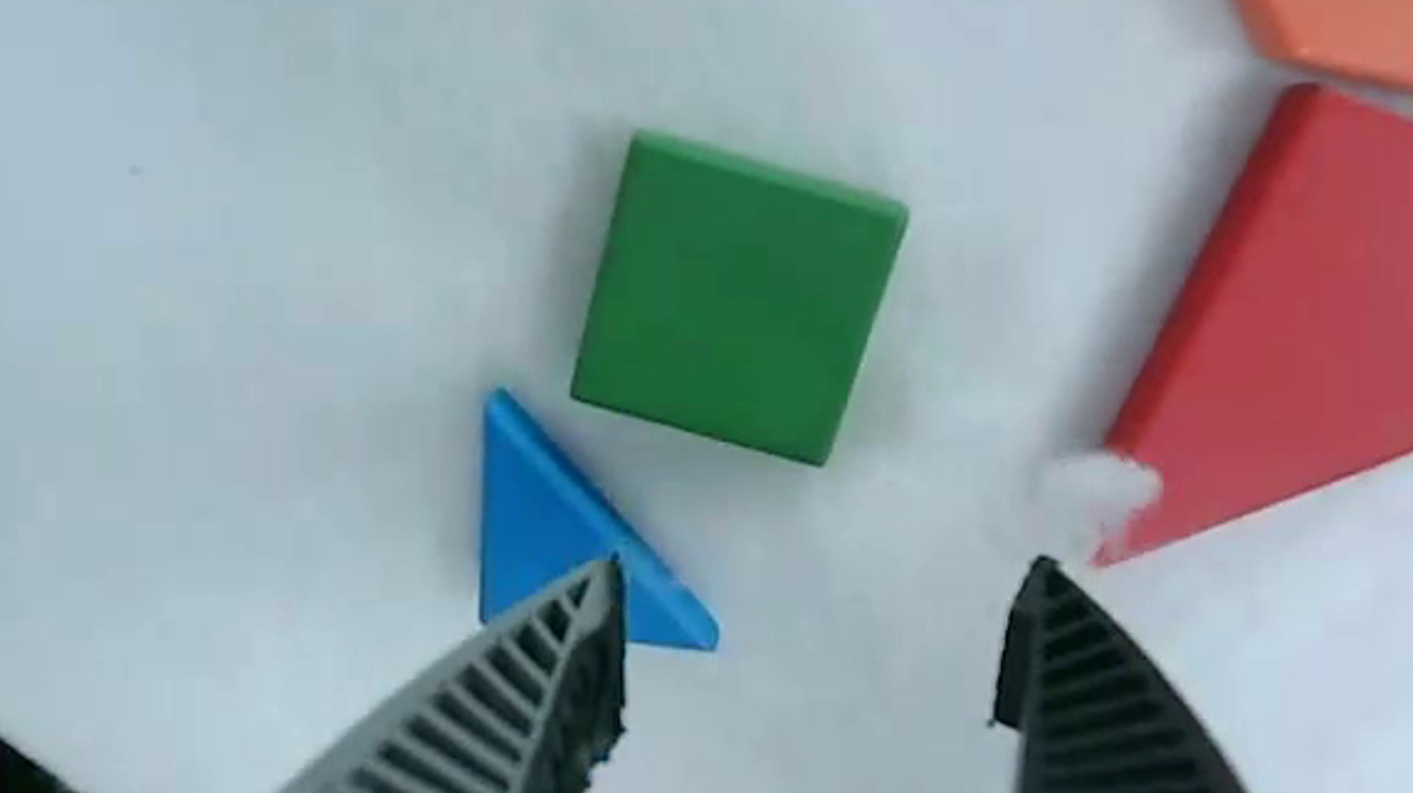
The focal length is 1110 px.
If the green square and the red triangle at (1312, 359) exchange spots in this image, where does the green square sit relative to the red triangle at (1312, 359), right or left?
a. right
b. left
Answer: a
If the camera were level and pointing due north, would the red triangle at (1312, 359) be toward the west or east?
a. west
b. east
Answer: b
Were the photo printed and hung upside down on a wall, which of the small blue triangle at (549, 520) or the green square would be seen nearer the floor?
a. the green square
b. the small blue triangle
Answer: a
